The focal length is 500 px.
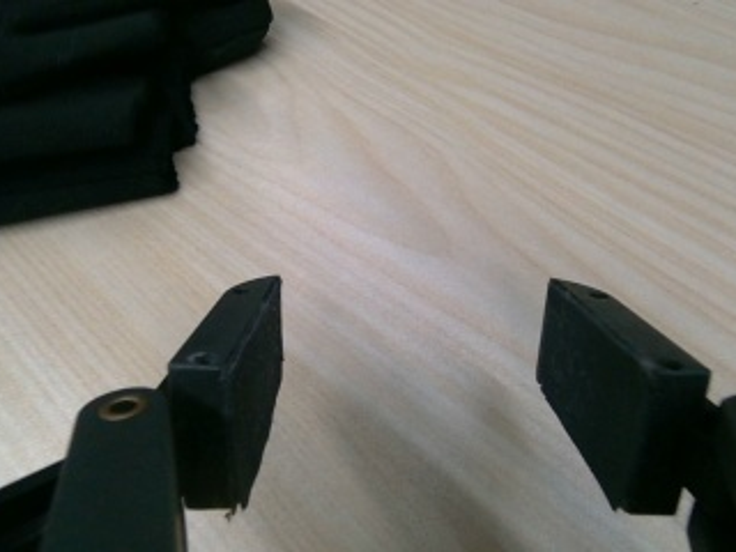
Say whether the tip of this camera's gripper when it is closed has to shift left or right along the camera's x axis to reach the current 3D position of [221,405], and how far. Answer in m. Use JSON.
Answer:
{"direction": "left", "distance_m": 0.027}

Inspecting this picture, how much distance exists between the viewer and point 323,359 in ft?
0.431

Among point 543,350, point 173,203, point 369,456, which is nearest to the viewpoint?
point 543,350

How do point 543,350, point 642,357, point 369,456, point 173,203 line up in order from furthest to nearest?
point 173,203, point 369,456, point 543,350, point 642,357

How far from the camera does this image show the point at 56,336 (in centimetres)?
13.6

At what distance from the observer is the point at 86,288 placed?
0.468ft

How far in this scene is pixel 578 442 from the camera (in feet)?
0.278

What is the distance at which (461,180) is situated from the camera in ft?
0.511

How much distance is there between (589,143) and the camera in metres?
0.161

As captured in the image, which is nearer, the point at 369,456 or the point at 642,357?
the point at 642,357

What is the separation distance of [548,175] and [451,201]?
0.104ft

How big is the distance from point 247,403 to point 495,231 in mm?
98

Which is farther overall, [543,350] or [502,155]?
[502,155]

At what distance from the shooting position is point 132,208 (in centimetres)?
15.5

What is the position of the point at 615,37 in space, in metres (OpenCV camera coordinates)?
(0.090, -0.087, 0.182)

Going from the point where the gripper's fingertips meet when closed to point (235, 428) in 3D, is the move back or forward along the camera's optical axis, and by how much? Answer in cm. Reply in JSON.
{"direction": "back", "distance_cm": 4.5}

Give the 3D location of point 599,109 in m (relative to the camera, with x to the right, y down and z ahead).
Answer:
(0.077, -0.056, 0.167)

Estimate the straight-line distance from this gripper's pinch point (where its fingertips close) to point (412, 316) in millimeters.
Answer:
24

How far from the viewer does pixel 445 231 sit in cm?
14.8

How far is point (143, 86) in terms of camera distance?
152 mm

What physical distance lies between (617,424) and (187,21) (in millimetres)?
177

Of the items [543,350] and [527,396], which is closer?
[543,350]

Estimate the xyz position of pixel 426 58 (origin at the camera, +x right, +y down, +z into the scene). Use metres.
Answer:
(0.021, -0.078, 0.180)

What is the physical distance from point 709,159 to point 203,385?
16.6 cm

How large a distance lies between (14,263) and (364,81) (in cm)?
12.6

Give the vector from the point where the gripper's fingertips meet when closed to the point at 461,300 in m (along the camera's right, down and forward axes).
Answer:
(0.018, -0.002, 0.025)
